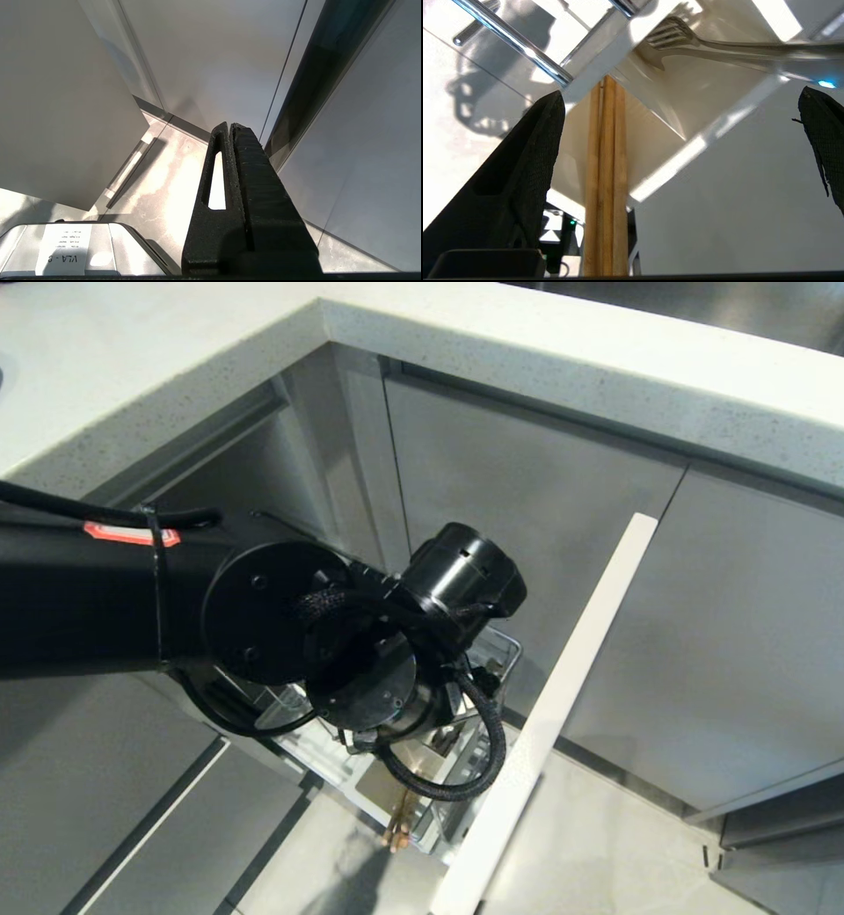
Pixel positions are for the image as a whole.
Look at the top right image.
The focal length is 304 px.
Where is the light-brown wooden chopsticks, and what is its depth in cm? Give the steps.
Position in the image: (605, 178)
Edge pixels: (586, 175), (627, 175)
Span in the image = 627 - 586 = 41 px
Actual span ≈ 2.5 cm
Distance = focal length × actual span / span in the image = 304 × 2.5 / 41 = 18.5 cm
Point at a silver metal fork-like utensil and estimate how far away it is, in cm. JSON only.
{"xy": [782, 55], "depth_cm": 15.3}
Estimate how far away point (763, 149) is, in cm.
20.3
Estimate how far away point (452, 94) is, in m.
0.701
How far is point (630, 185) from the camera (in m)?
0.180
